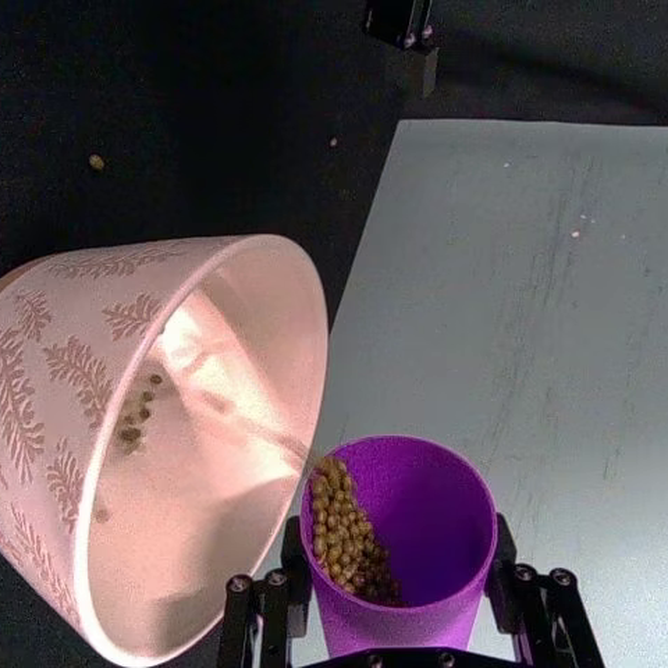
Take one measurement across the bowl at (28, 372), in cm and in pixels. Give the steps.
Real size ≈ 12.1 cm
Edges: (3, 555), (305, 252)
Size in pixels = √((305 − 3)² + (555 − 252)²) = 428 px
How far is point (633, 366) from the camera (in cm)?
67.4
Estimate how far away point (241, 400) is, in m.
0.24
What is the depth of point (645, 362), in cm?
67.2
